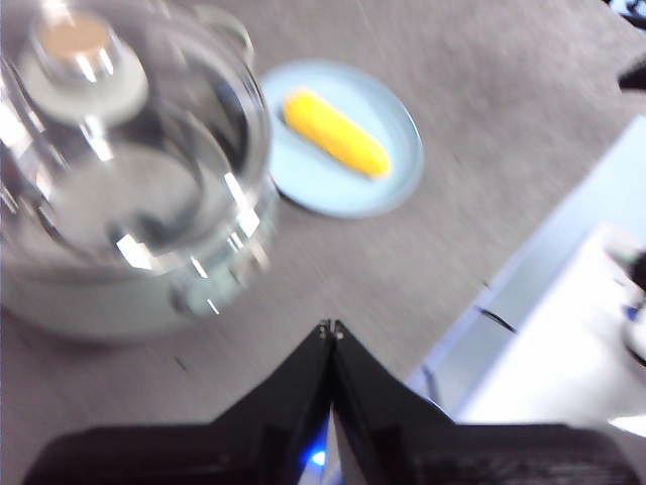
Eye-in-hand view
> For the lid seen at <121, 161> and the steamer seen at <121, 294>, whose distance to the camera is larger?
A. the steamer
B. the lid
B
> For this image, is the camera closer to point <150, 363> or not, when compared with point <448, 346>?
A. No
B. Yes
B
> Camera-to-point <515, 361> range?
A. 88.7 cm
B. 47.7 cm
B
> How far does point <331, 115> lie from the point of view of this shot?
A. 89.5 cm
B. 159.3 cm
C. 50.3 cm
C
> For this photo, is point <359, 175> or point <84, 169> closer to the camera?
A. point <359, 175>
B. point <84, 169>
B
> I want to know how far point <310, 168> is from the camera.
A. 203.6 cm
B. 50.4 cm
C. 101.3 cm
D. 409.3 cm
B
> How long would a straight line from the lid seen at <121, 161> to point <310, 168> be?
A. 31.7 cm
B. 18.9 cm
B
> Measure the steamer seen at <121, 294> to point <331, 115>, straight line.
A. 63.2 cm
B. 14.3 cm
C. 30.1 cm
C
